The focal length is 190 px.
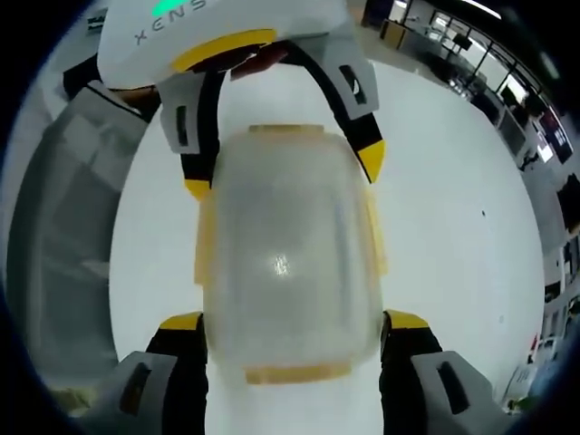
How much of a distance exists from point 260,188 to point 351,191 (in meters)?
0.089

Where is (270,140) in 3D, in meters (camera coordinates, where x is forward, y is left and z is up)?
(0.187, 0.023, 0.087)

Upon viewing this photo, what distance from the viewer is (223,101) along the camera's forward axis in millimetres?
255

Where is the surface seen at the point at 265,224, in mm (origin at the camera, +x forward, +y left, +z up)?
(170, 24, -1)

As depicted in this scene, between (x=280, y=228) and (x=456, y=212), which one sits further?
(x=456, y=212)

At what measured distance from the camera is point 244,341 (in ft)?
0.434

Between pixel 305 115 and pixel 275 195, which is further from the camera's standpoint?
pixel 305 115

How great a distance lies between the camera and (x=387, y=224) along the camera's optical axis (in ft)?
0.645

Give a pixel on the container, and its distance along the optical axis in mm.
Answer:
[285, 263], 160 mm

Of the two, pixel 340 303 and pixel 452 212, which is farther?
pixel 452 212

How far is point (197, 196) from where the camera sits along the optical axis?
149mm

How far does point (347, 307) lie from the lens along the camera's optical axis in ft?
0.490

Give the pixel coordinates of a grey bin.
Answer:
(63, 227)

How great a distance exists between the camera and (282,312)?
0.475 ft

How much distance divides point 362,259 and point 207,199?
0.149 m

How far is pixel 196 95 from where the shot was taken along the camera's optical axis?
0.082m

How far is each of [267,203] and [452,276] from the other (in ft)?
0.811

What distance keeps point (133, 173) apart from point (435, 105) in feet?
2.163

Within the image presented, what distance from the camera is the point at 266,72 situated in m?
0.297
